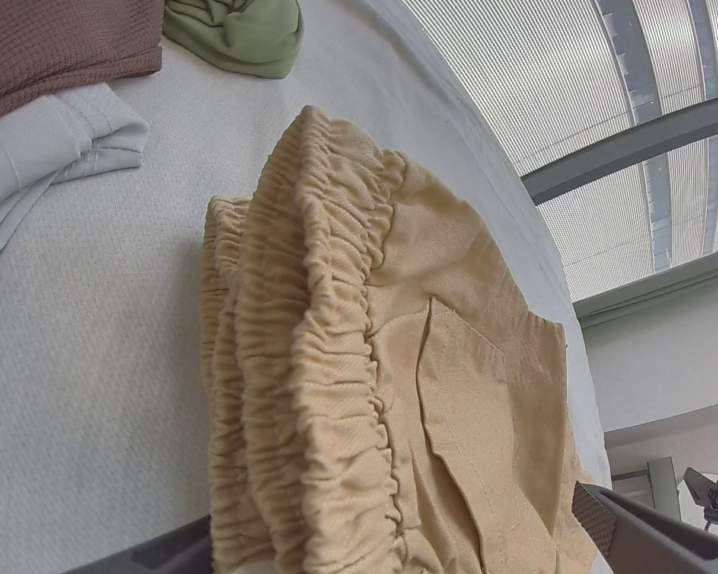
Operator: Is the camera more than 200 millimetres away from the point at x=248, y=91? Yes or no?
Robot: no
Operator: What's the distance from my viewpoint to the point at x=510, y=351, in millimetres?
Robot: 214
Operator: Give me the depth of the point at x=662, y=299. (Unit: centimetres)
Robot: 133.3
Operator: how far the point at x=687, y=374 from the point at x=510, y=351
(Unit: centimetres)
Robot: 201.3
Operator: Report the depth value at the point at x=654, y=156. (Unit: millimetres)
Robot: 916
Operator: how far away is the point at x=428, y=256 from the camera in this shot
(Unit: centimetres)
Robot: 10.7
